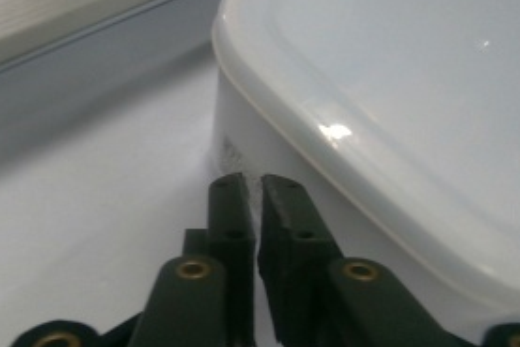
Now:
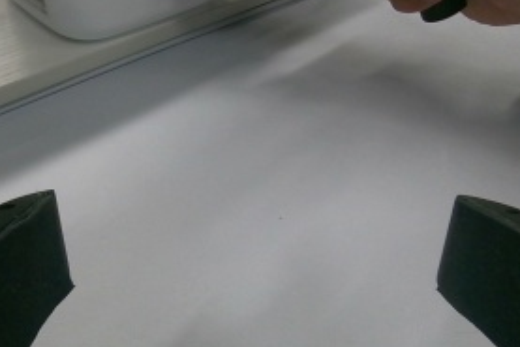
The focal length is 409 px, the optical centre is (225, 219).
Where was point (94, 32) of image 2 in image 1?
out of view
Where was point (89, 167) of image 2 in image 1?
[82, 172]
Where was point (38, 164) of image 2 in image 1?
[16, 164]
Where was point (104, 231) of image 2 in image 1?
[103, 268]
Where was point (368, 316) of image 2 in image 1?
out of view
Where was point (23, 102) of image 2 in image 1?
out of view
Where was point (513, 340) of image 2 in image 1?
on the gripper
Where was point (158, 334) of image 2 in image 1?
out of view
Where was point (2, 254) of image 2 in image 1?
on the gripper
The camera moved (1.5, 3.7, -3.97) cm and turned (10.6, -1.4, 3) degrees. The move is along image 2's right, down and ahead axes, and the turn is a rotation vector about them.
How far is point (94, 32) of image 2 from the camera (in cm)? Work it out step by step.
Same point in image 1: out of view, so can't triangulate
Estimated depth ≈ 22.9 cm
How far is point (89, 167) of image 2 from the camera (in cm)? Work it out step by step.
Same point in image 1: (82, 172)
Lens distortion: small
With the camera's turn undone = (82, 172) rotated by (-10.6, 1.4, -3) degrees = (93, 255)
Parallax in y = 255 - 167 = 88 px
Pixels from centre = 255 - 219 = 36 px
Depth = (focal length · move down - pixels from centre · move ahead) / parallax = (409 · 3.7 - 36 · (-3.97)) / 88 = (1513.3 - (-142.92)) / 88 = 1656.22 / 88 = 18.8 cm
